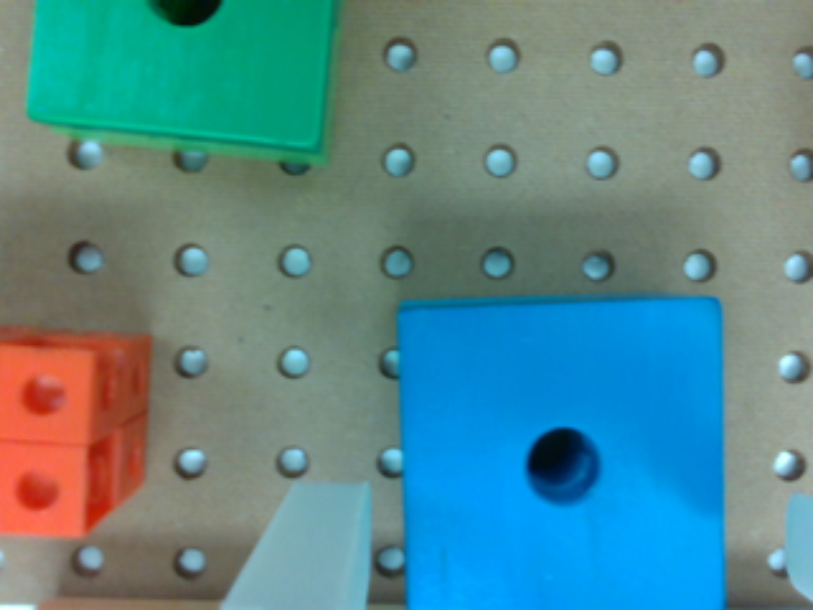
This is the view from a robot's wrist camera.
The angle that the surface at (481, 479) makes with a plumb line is 89°.
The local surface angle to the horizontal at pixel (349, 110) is 0°.
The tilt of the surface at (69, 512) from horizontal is 4°.
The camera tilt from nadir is 4°.
